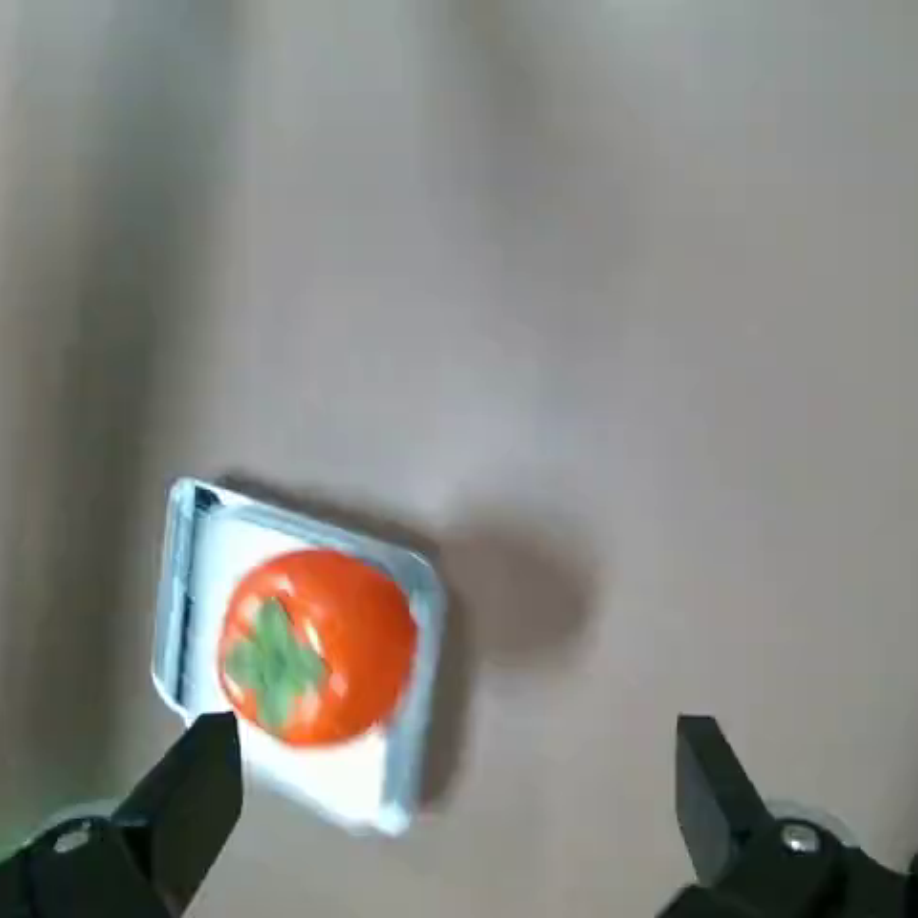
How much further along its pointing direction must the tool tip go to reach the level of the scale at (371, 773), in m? 0.249 m
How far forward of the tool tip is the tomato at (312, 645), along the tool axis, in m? 0.165 m
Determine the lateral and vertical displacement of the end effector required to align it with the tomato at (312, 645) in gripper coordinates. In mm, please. 76 mm to the left; 46 mm down
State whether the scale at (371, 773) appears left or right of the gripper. left
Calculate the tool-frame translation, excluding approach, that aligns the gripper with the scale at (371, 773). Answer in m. 0.067 m to the left; 0.153 m down
